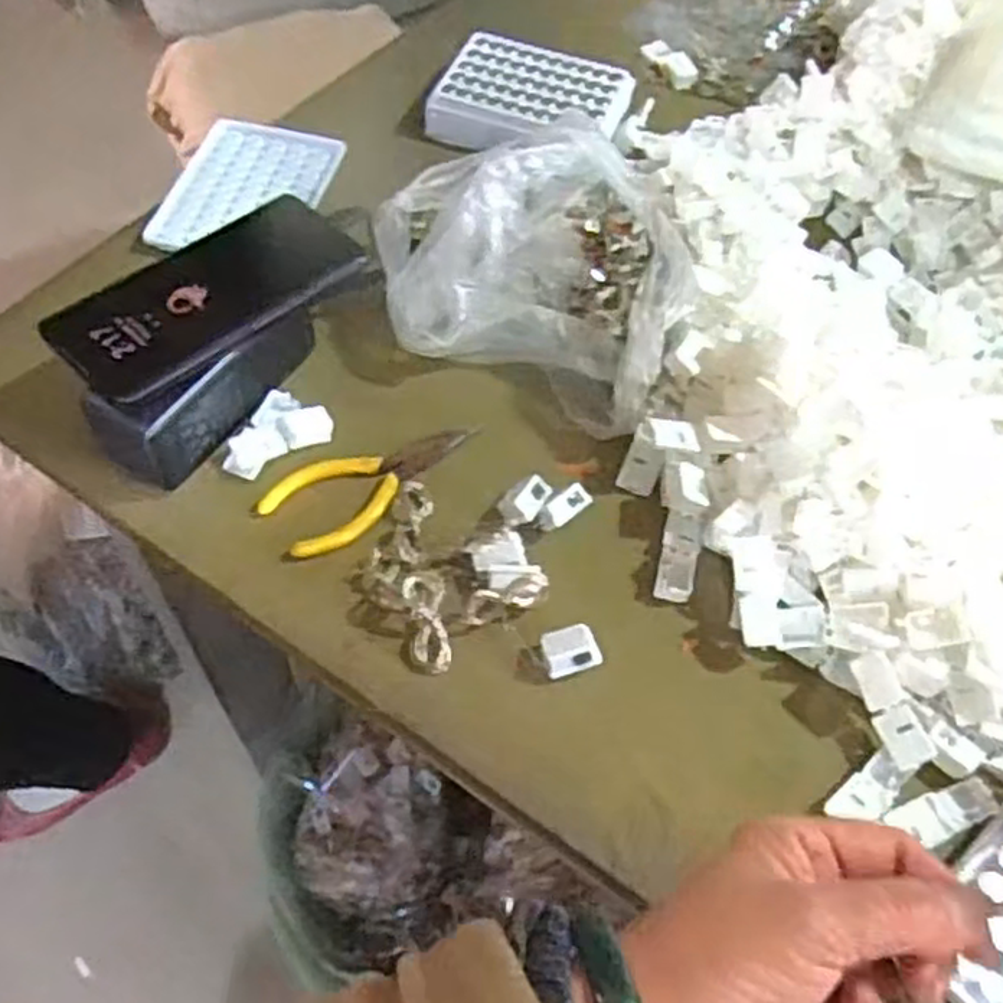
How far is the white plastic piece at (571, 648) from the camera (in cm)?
46.9
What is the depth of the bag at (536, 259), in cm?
55.3
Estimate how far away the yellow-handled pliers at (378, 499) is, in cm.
52.2
